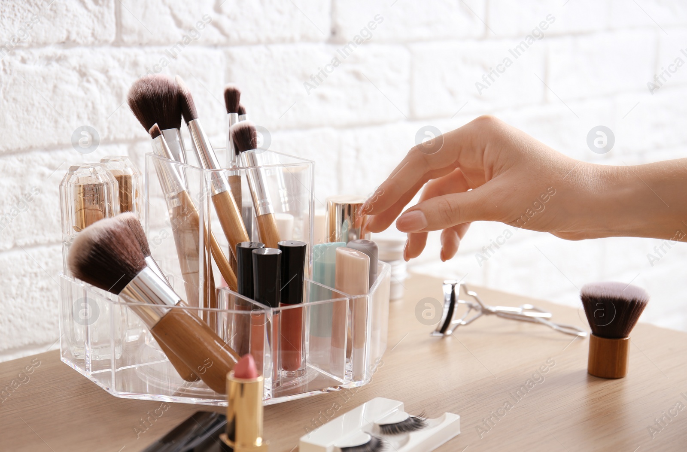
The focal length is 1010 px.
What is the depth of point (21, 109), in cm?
69.4
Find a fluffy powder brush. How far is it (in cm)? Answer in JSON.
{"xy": [611, 325], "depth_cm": 67.6}
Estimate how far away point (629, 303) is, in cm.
66.6
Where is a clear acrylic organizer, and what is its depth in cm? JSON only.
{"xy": [222, 307], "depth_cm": 61.2}
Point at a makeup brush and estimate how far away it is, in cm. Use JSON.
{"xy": [218, 177], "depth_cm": 63.0}
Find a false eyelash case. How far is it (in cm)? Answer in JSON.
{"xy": [371, 430], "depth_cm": 58.0}
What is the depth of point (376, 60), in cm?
93.1
